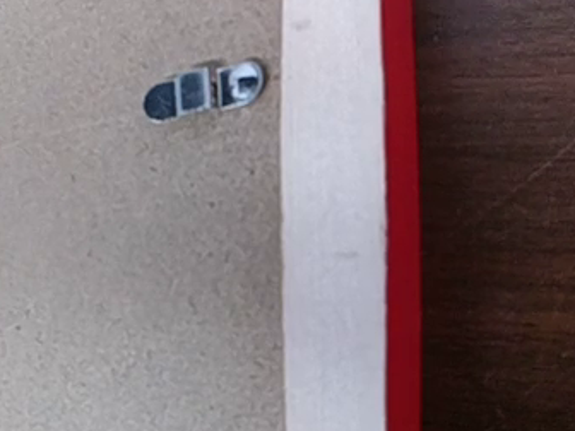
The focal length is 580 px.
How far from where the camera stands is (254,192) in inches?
4.23

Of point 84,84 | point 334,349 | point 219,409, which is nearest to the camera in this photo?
point 334,349

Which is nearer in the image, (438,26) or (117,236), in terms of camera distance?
(438,26)

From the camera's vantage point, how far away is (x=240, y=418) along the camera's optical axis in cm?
10.9

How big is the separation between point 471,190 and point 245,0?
0.058 m

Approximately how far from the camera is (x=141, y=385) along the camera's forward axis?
4.77 inches

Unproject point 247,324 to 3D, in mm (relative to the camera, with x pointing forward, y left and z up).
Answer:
(107, 8, -20)

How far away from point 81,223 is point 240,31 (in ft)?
0.184

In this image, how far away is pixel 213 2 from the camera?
116 millimetres

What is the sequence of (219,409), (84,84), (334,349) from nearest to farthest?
(334,349) → (219,409) → (84,84)

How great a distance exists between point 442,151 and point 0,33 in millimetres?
130

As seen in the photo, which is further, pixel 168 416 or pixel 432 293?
pixel 168 416

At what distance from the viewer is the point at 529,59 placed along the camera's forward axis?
9.0 cm

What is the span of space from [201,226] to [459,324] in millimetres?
52

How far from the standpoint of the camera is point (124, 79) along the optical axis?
12.6cm

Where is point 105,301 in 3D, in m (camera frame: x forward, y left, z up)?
(0.126, 0.041, -0.019)

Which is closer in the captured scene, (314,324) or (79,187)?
(314,324)

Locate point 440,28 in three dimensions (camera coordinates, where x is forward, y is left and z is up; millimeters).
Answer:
(96, -26, 33)

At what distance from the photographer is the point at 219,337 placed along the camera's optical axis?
110mm

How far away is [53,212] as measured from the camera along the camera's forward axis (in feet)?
0.443

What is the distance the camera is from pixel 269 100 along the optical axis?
0.108 m

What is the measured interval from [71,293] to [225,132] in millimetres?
56
